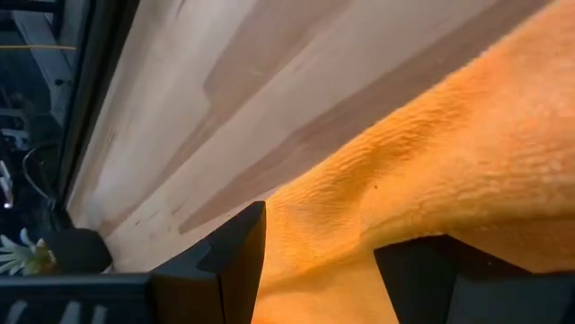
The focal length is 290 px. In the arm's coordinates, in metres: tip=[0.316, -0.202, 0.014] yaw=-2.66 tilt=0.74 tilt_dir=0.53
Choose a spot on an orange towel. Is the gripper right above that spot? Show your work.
Orange towel: at (462, 165)
Going straight down, the gripper lands at: (343, 198)
Error right in the picture: about 0.039 m
Error up in the picture: about 0.025 m
Picture right, in the arm's axes = (cos(yaw), sin(yaw)) = (cos(-2.66), sin(-2.66)) = (-0.886, -0.463)
Picture up, in the arm's axes = (-sin(yaw), cos(yaw)) = (0.463, -0.886)
Move = error right * picture right + error up * picture up = 0.039 * (-0.886, -0.463) + 0.025 * (0.463, -0.886) = (-0.023, -0.040) m
New position = tip + move = (0.316, -0.202) + (-0.023, -0.040) = (0.293, -0.242) m
Length of the move = sqrt((-0.023)^2 + (-0.040)^2) = 0.046 m
Lined up (within 0.02 m)? 0.046 >= 0.02, so no
